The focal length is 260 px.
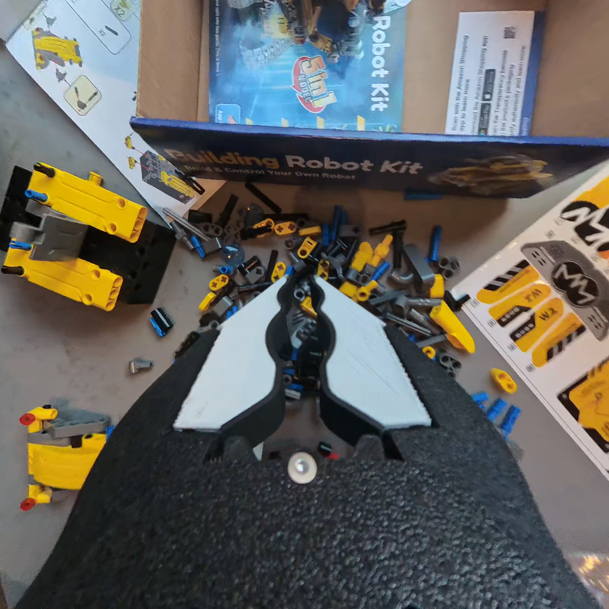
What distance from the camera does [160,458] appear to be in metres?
0.057

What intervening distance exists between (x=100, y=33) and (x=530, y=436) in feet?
1.319

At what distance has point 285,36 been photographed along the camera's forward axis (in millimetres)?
166

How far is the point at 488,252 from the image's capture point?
6.78 inches

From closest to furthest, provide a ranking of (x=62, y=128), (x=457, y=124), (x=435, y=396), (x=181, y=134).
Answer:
(x=435, y=396) → (x=181, y=134) → (x=457, y=124) → (x=62, y=128)

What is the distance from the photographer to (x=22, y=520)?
207 mm

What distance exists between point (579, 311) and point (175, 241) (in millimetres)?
281

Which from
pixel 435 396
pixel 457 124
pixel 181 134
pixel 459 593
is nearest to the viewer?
pixel 459 593

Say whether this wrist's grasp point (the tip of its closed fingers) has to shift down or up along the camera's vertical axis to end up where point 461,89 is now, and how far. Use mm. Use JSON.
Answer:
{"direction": "up", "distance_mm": 124}

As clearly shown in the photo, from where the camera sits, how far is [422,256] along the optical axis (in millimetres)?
176

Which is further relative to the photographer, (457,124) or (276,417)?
(457,124)

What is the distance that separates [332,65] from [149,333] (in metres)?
0.224

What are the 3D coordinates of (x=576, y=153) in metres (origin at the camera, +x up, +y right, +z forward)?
(0.068, 0.122, 0.114)

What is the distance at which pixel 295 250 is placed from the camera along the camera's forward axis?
0.593 ft

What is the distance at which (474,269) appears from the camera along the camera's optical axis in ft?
0.569

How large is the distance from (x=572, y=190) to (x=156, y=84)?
25.8 centimetres

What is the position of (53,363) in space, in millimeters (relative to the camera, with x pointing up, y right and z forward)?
(-46, -196, 199)

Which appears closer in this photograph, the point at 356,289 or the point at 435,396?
the point at 435,396

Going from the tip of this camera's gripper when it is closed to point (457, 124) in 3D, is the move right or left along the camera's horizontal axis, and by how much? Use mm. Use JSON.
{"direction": "right", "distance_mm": 100}

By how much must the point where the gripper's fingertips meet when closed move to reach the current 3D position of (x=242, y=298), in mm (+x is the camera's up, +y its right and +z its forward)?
(-10, -44, 30)

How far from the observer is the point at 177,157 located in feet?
0.488

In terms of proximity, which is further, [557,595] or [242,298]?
[242,298]

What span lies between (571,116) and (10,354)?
0.407 meters

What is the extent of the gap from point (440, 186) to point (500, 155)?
39mm

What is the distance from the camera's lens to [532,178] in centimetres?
13.6

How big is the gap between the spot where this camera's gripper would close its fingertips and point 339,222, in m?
0.054

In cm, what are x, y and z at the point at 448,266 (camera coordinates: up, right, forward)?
(2.5, 9.5, 16.8)
